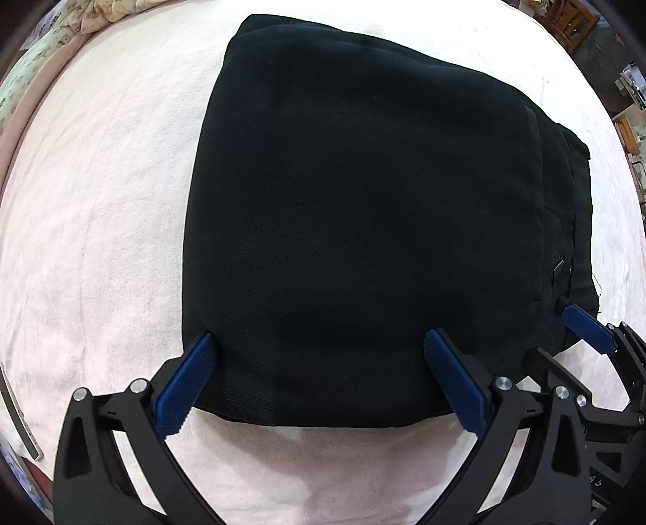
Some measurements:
3D dist pixel (233, 179) to pixel (382, 368) (inches):
4.5
distance between pixel (279, 388) and pixel (368, 215) (inches):
3.5
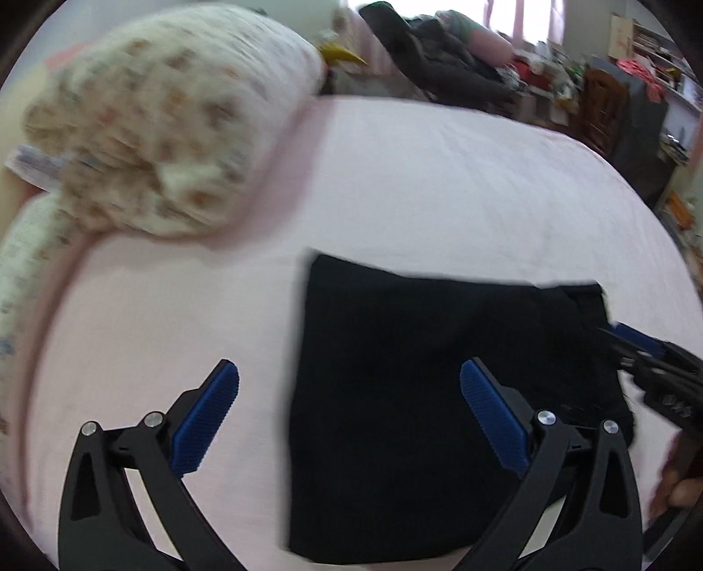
3D dist pixel (495, 363) to pixel (534, 239) (inches):
9.8
distance between pixel (302, 388) and pixel (400, 197) (inches):
11.4
